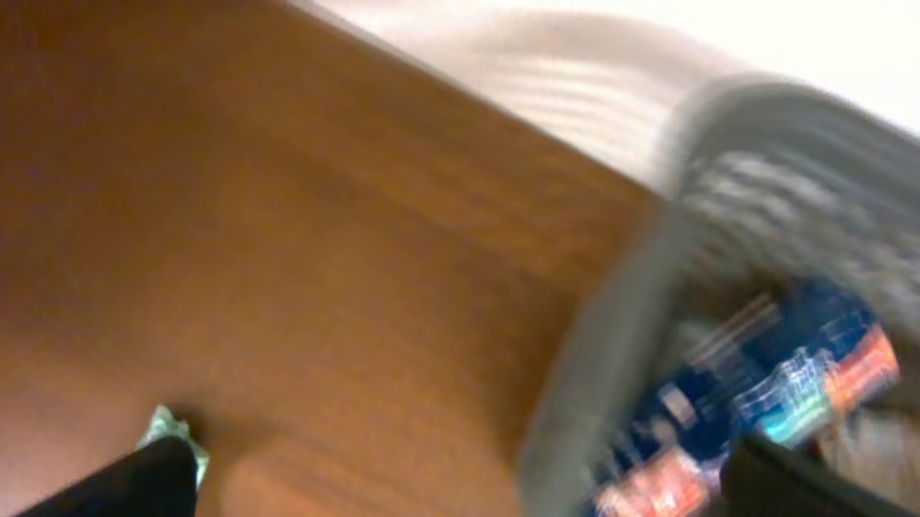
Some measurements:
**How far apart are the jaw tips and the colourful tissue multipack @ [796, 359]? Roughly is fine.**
13 inches

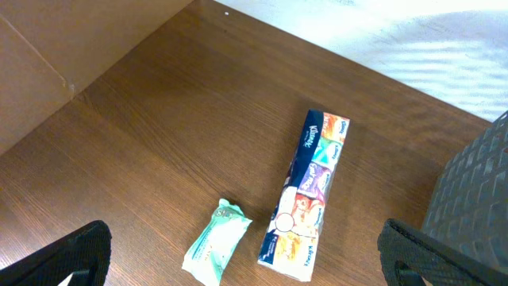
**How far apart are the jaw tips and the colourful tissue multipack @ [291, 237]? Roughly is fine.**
11 inches

